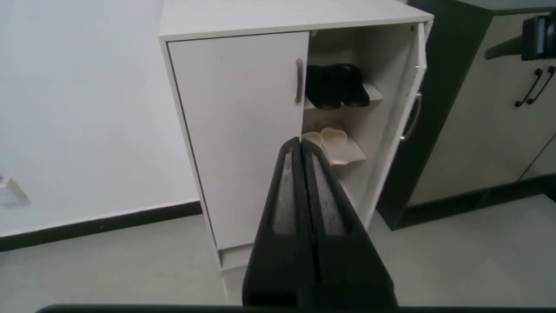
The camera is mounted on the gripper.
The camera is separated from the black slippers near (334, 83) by 27.9 inches.
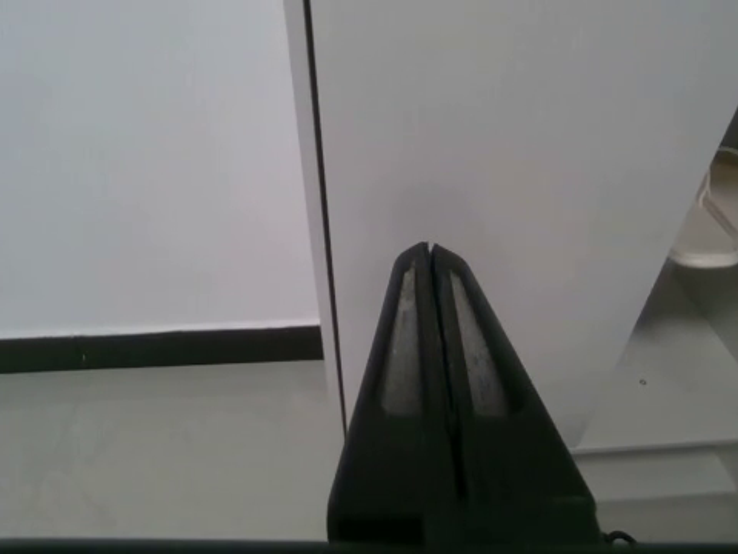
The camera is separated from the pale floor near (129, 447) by 26.4 inches.
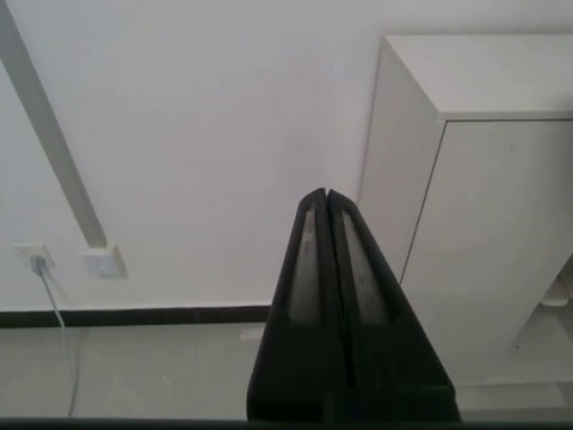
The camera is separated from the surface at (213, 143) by 27.4 inches.
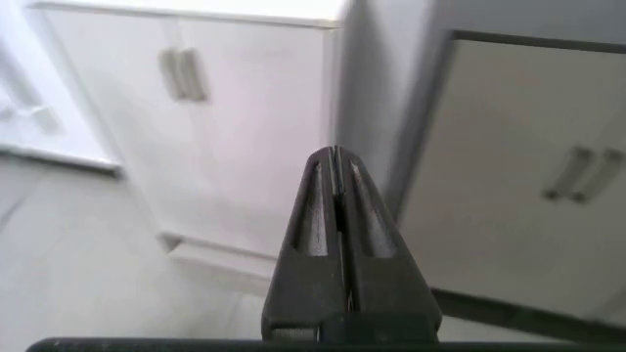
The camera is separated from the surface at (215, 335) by 33.2 inches.
